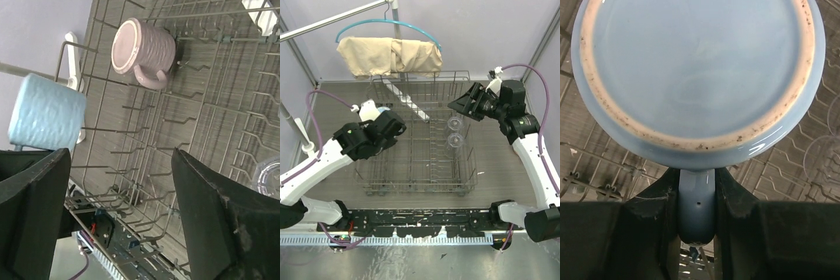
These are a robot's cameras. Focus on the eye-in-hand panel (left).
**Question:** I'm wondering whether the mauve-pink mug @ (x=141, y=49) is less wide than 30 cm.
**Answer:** yes

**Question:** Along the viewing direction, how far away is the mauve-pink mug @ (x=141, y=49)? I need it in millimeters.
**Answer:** Close to 440 mm.

